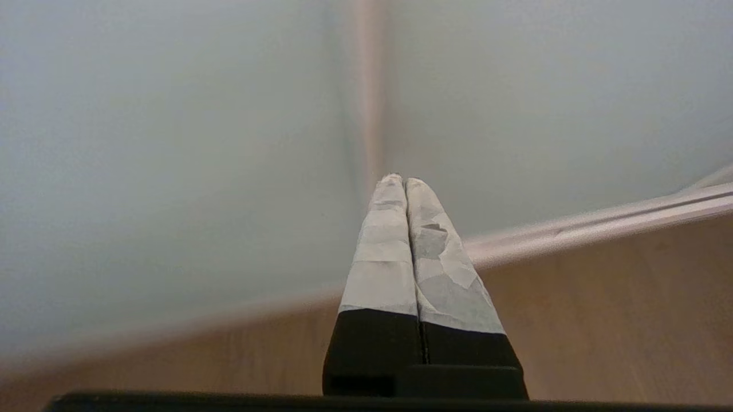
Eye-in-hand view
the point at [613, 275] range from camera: 91.1 centimetres
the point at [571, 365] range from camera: 82.4 centimetres
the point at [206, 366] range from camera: 80.8 centimetres
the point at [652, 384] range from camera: 81.5 centimetres
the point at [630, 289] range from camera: 90.0 centimetres
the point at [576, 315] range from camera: 86.9 centimetres
